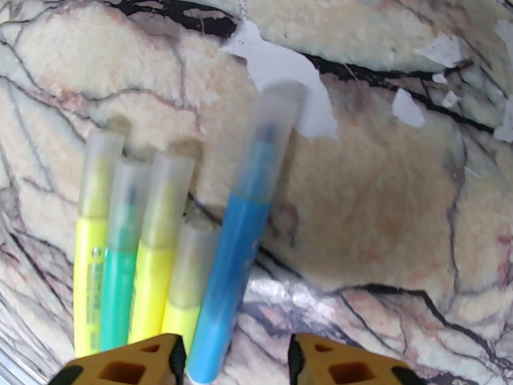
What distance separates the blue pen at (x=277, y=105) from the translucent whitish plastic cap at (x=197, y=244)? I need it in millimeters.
About 58 millimeters.
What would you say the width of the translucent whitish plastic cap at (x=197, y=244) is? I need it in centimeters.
About 1.4 centimeters.
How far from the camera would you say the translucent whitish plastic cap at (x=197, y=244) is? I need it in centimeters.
About 11.7 centimeters.
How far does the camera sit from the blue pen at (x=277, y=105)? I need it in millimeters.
About 116 millimeters.
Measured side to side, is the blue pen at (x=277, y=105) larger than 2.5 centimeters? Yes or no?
No.
